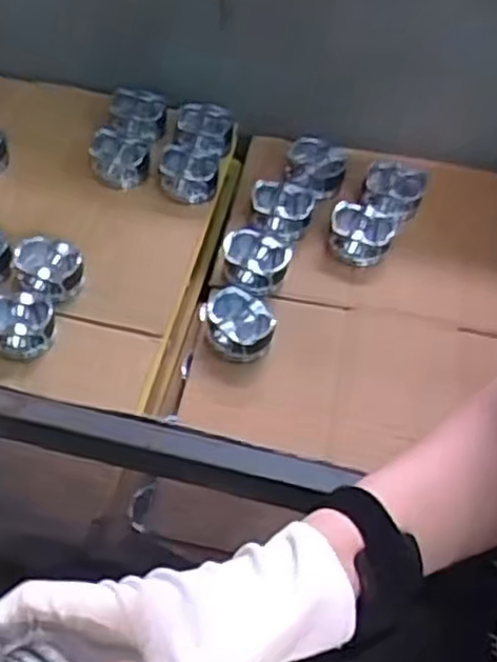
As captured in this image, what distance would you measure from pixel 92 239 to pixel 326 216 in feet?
1.036

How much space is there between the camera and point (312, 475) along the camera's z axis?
0.506m

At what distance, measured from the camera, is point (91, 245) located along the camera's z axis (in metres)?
1.020

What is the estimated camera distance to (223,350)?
0.897 metres

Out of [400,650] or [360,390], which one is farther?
[360,390]

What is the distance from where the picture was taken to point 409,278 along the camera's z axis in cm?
99.6

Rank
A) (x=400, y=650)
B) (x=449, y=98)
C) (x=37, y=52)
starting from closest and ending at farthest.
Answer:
(x=400, y=650)
(x=449, y=98)
(x=37, y=52)

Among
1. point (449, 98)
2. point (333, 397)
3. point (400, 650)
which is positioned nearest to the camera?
point (400, 650)

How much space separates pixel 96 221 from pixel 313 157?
307mm

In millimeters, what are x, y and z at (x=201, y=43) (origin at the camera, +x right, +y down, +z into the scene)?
(-68, -401, 1094)

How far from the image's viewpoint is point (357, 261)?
991 mm

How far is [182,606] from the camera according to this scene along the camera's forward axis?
0.305m

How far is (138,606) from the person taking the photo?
0.303m

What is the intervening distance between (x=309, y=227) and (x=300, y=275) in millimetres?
73

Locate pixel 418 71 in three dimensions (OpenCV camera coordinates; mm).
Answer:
(209, -321, 985)

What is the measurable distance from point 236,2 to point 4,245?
0.437 m

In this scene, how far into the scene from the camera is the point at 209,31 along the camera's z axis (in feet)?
3.510

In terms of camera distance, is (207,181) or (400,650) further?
(207,181)

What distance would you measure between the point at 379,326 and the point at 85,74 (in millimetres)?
597

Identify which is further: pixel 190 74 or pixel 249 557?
pixel 190 74

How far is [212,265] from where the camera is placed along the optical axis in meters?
0.984

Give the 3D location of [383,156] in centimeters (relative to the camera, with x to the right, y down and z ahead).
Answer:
(18.6, -24.0, 108.8)

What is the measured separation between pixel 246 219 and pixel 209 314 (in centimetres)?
18.2
